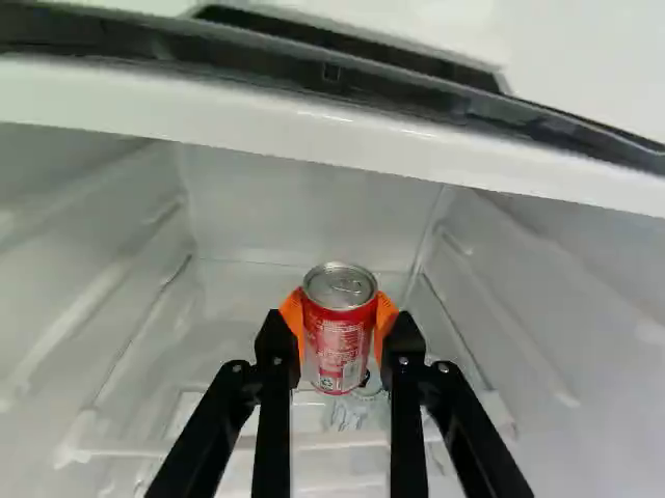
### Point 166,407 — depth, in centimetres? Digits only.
33.4

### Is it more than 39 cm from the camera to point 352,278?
nope

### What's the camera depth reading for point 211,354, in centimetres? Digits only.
41.5

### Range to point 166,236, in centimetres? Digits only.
30.3

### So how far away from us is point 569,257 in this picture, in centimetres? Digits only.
20.2

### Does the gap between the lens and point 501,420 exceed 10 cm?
yep

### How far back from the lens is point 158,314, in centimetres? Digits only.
29.9

